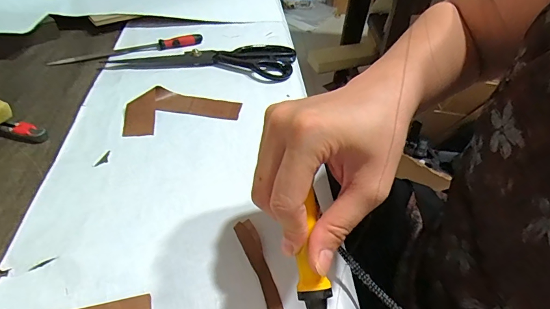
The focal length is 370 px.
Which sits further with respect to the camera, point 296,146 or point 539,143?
point 539,143

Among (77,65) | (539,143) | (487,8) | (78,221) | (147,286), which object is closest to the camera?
(539,143)

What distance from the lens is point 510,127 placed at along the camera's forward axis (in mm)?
243

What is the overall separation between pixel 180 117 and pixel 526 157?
12.53 inches

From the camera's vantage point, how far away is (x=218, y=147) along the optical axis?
0.377 m

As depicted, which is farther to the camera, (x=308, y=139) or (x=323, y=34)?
(x=323, y=34)

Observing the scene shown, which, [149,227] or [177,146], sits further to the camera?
[177,146]

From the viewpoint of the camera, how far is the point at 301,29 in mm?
2149

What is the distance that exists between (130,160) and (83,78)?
0.158m

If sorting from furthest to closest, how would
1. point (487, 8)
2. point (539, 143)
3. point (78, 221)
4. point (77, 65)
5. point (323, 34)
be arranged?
point (323, 34), point (77, 65), point (487, 8), point (78, 221), point (539, 143)

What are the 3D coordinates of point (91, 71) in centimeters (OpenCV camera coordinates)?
(-22.4, -10.2, 45.0)

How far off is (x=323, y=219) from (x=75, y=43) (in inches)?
18.29

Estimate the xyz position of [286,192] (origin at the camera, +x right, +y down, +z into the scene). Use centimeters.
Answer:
(0.6, 2.1, 19.8)

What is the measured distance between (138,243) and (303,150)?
16.8 centimetres

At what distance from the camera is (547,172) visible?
0.221 meters

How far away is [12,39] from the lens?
44.7 cm

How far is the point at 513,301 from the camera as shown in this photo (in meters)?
0.233

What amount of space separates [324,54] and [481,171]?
1.434 meters

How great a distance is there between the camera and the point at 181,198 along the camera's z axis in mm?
323

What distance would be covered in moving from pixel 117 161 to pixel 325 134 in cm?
23.6

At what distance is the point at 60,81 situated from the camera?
0.440m

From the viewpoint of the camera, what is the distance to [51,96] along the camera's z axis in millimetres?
417

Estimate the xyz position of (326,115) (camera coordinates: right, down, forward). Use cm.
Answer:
(2.9, -2.2, 20.7)
